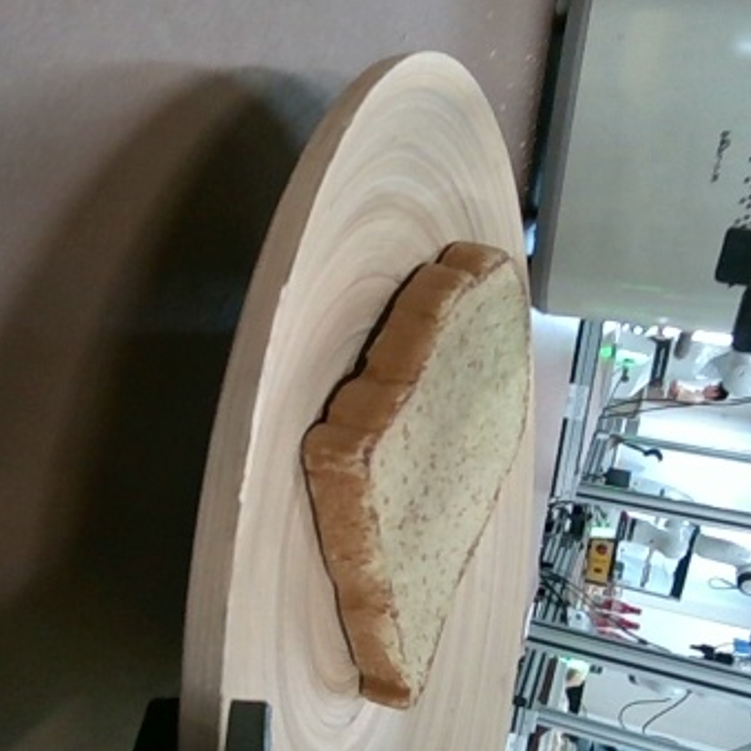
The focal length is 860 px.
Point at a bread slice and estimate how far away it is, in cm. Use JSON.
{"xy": [413, 448], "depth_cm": 24.4}
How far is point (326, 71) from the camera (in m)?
0.252
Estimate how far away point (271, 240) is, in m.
0.153
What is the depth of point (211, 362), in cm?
21.9
